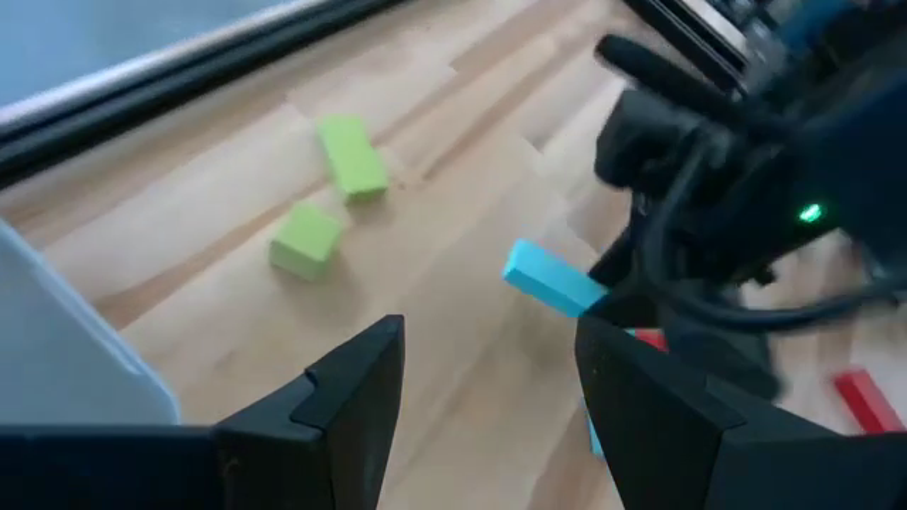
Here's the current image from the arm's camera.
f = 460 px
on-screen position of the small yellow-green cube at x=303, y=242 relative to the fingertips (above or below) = above
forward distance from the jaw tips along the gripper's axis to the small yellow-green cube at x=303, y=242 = 141 mm
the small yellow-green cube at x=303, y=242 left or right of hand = left
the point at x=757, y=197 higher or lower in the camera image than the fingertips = higher
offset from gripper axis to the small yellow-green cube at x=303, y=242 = left by 94 mm, then down by 21 mm
